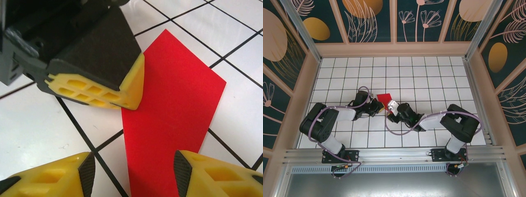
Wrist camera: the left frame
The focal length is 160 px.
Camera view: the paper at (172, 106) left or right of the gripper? right
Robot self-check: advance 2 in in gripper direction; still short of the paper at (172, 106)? yes
